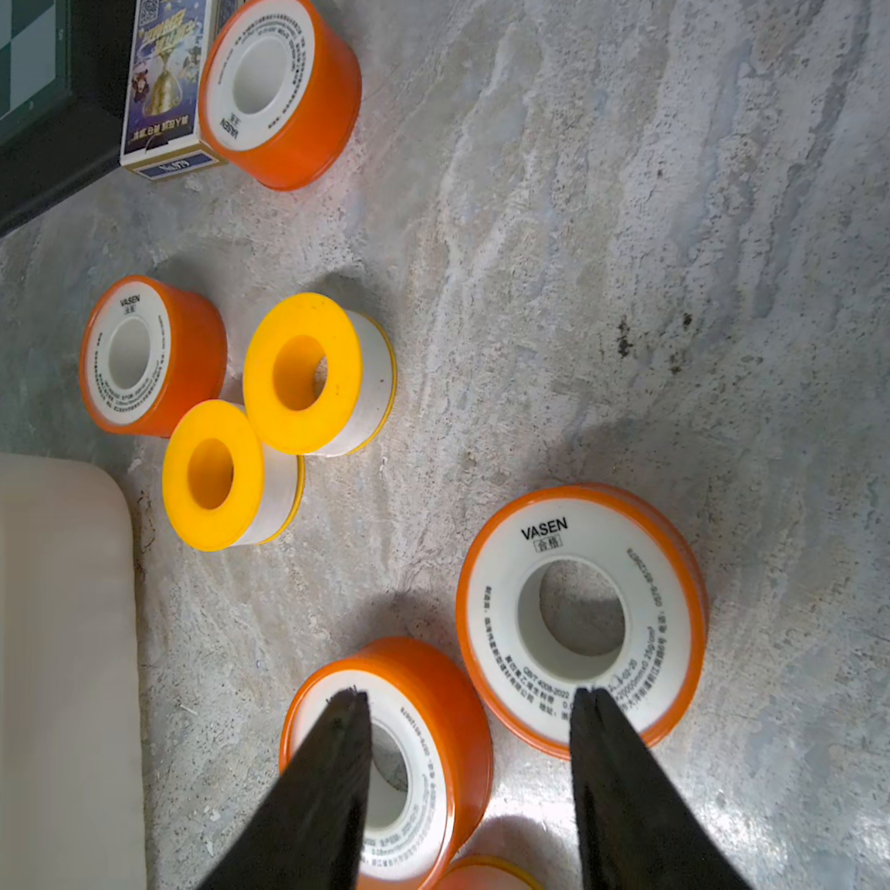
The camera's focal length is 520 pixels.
If this picture were projected onto a translucent screen, which side would the round orange spool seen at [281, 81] be on for someone watching from behind it: right or left?
Right.
If the camera rolled a full turn around its lens axis, which side of the image would the shallow white plastic tray seen at [55, 830] be on, right or left?
Left.
To slide the yellow roll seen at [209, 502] away from the centre of the photo, which side of it should you push on, right or left?
Right.
